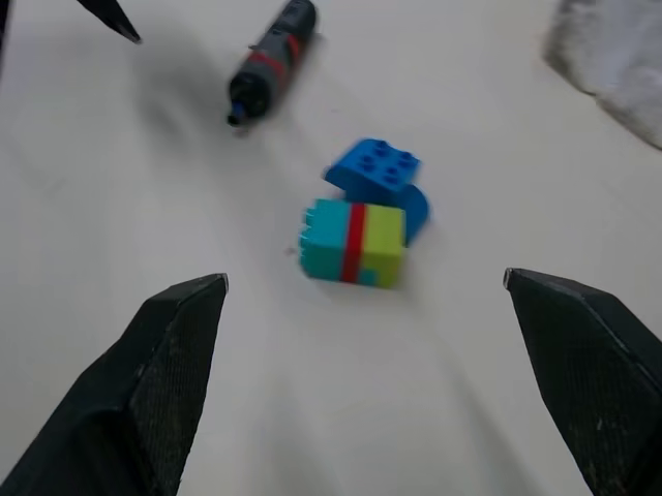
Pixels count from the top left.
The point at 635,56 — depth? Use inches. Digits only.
11.9
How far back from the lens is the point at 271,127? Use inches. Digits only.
11.7
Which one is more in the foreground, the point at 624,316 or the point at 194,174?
point at 624,316
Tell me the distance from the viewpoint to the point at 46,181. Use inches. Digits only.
10.0
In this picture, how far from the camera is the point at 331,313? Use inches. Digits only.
8.3
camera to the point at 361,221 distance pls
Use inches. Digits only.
8.1
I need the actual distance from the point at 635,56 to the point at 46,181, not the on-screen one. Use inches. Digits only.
16.7
